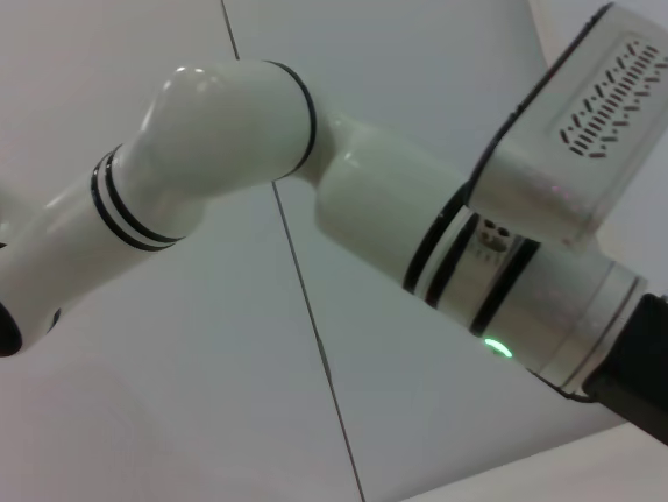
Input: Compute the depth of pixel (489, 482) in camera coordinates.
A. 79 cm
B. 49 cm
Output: A.
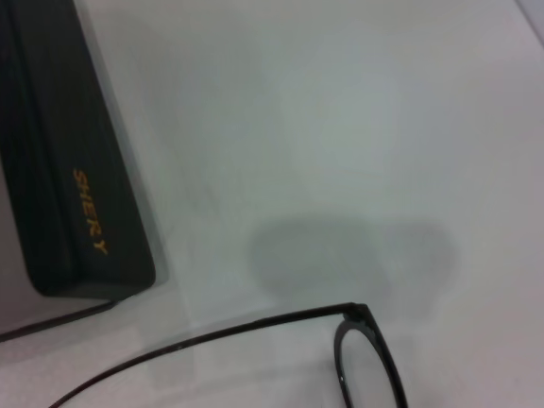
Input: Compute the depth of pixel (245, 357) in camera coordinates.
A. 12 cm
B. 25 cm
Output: B.
